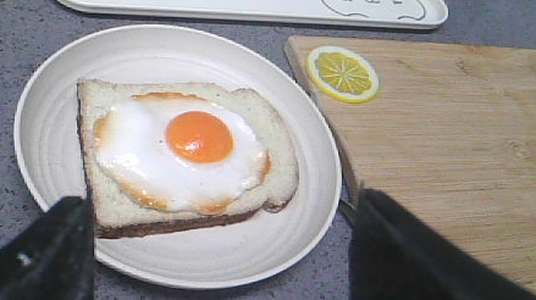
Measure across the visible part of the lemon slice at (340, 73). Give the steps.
Physical size ≈ 5.7 cm
Edges: (307, 56), (376, 91)
Size in pixels = √((376 − 307)² + (91 − 56)²) = 77 px
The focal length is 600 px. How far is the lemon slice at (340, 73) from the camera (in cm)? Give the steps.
Distance from the camera = focal length × physical size ÷ size in pixels = 600 × 5.7 ÷ 77 = 44.4 cm
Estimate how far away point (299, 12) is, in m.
0.519
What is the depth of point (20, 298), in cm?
7.9
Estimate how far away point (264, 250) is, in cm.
33.5
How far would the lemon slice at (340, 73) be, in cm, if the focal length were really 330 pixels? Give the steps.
Distance from the camera = focal length × physical size ÷ size in pixels = 330 × 5.7 ÷ 77 = 24.4 cm
